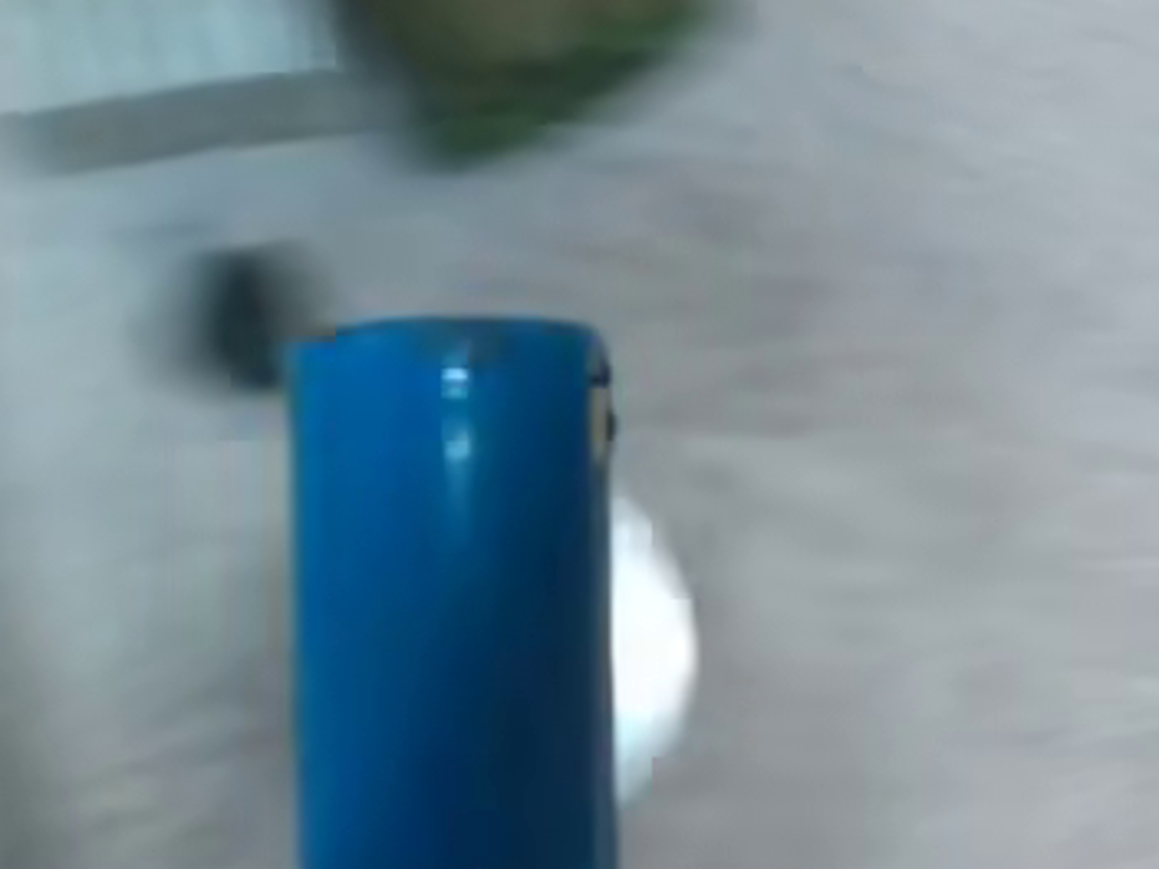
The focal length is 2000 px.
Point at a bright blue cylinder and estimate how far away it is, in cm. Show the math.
Position in the image: (449, 436)
Endpoints: (304, 857), (613, 851)
Span in the image = √((613 - 304)² + (857 - 851)²) = 309 px
Physical span ≈ 1.3 cm
Depth = focal length × physical span / span in the image = 2000 × 1.3 / 309 = 8.4 cm
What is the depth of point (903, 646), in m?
0.239
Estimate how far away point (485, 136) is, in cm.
21.9
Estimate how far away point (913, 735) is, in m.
0.239
